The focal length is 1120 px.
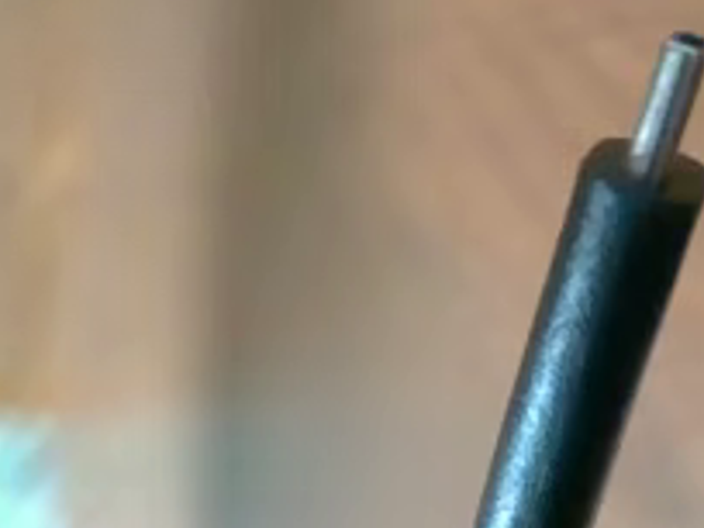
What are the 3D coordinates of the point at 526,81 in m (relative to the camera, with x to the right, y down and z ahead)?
(0.031, -0.033, 0.199)

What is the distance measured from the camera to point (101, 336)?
0.618 metres

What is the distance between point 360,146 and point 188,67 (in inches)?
7.85

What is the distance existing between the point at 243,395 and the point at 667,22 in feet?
0.756

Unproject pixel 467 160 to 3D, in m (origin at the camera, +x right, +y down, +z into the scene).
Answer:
(0.023, -0.020, 0.220)

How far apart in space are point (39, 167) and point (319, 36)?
562 mm

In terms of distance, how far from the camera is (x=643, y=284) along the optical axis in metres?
0.073

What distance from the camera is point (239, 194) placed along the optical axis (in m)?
0.376

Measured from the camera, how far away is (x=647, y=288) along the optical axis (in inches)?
2.89

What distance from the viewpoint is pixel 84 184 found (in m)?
0.704

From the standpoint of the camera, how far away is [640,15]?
16.7 centimetres

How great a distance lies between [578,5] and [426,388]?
0.087 meters

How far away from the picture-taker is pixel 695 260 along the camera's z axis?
15.2cm

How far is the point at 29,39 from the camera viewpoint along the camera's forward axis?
78.0cm

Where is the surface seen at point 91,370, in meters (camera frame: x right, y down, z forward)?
(-0.147, 0.061, 0.652)

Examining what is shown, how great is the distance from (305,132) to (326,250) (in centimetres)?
3.8

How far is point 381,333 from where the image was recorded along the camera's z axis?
0.256 metres
